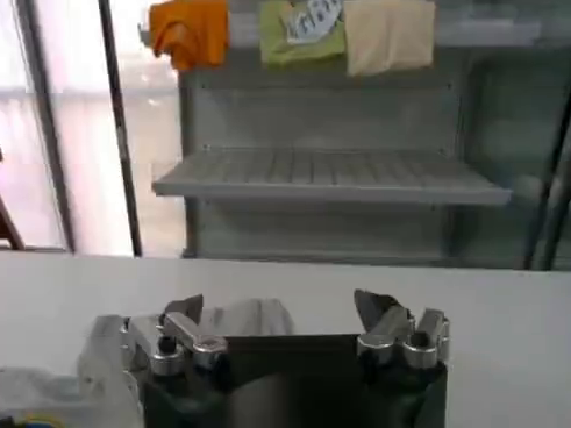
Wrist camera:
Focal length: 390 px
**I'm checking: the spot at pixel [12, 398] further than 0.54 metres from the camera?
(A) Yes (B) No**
B

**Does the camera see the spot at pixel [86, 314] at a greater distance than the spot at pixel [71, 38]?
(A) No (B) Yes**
A

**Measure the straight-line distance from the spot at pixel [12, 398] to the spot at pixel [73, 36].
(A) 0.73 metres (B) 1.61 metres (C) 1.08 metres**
B

